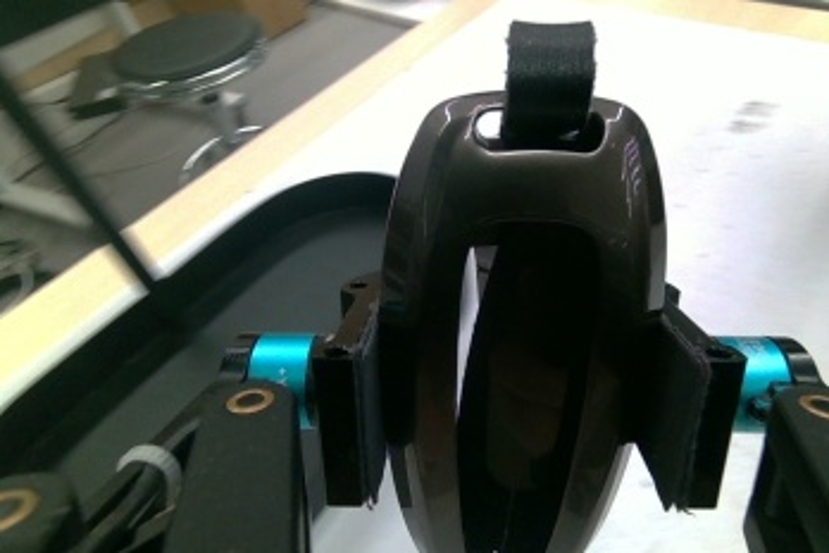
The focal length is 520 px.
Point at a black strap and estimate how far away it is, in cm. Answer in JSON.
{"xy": [551, 65], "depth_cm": 7.2}
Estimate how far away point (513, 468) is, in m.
0.085
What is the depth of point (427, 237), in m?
0.075
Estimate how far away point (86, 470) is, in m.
0.258
